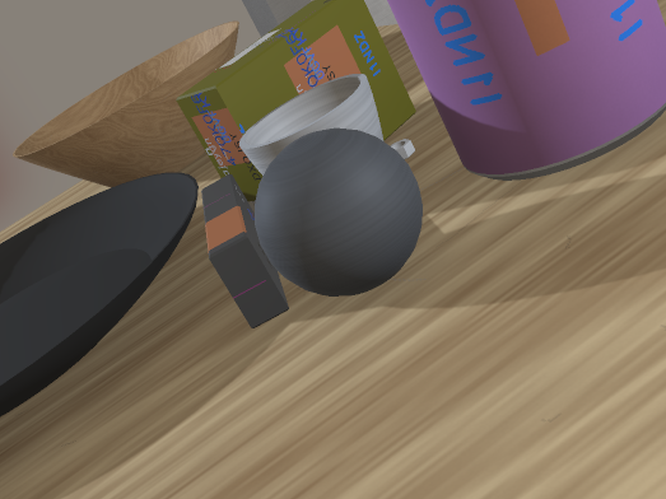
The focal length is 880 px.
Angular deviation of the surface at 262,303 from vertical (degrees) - 0°
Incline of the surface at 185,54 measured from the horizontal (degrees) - 52°
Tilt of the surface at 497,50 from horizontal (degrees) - 90°
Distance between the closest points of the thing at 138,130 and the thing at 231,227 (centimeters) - 14.4 centimeters
